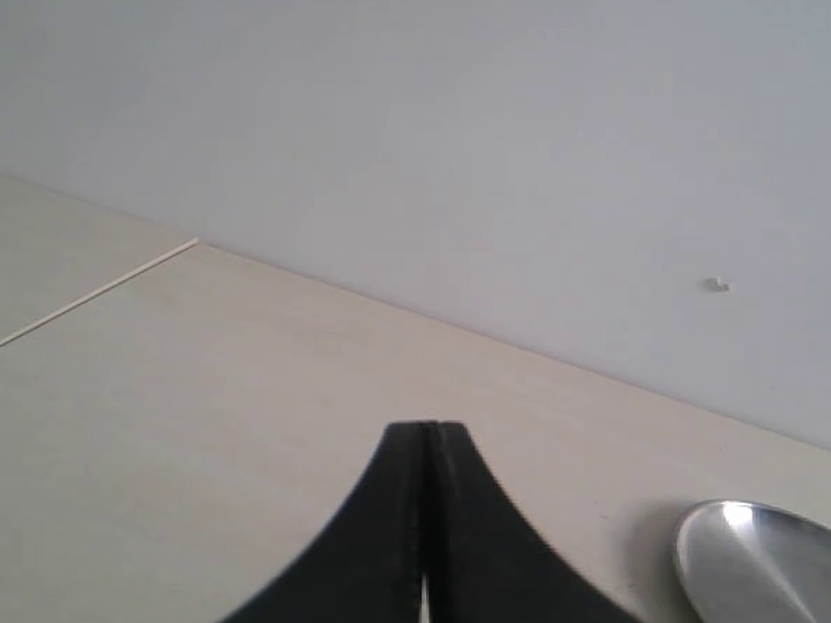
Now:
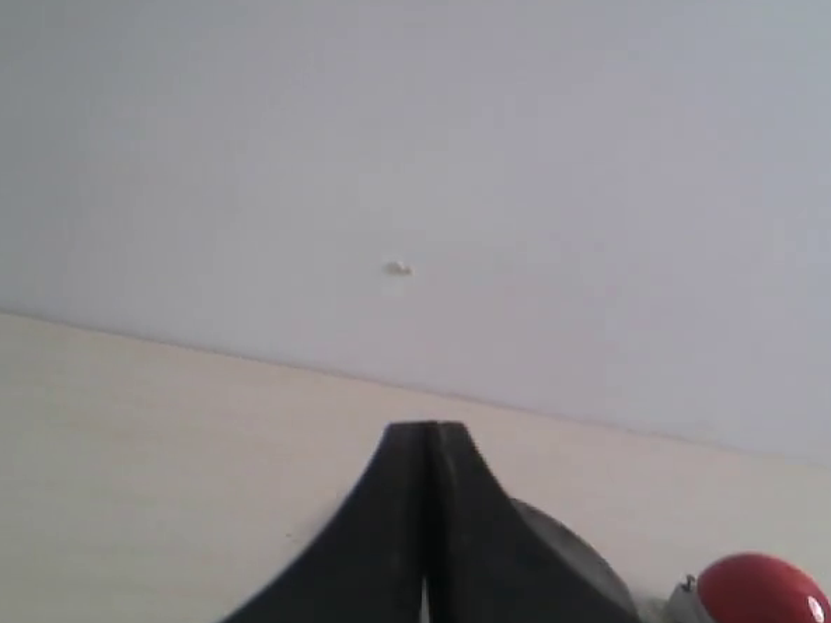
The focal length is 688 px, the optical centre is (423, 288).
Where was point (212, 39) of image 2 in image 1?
[560, 68]
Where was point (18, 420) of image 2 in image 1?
[382, 379]
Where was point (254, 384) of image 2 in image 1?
[563, 383]
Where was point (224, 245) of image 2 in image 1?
[548, 253]
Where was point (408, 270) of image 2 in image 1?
[725, 287]
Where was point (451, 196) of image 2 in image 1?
[784, 213]
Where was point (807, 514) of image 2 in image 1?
out of view
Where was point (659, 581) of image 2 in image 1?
out of view
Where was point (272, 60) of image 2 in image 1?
[612, 83]
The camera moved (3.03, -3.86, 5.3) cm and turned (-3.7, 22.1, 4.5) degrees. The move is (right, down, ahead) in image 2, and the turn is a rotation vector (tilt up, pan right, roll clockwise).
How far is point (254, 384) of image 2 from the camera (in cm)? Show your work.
In image 1: (563, 383)
Lens distortion: small
Corrected for the turn = (563, 383) rotated by (3.7, -22.1, -4.5) degrees = (300, 337)
Disparity in y = 337 - 384 = -47 px
Pixels from centre = 337 - 288 = 49 px
Depth = (focal length * move down - pixels from centre * move ahead) / disparity = (688 * (-3.86) - 49 * 5.3) / (-47) = (-2655.68 - 259.7) / (-47) = -2915.38 / (-47) = 62.0 cm
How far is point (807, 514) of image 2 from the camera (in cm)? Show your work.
In image 1: out of view, so can't triangulate
Depth ~ 72.8 cm
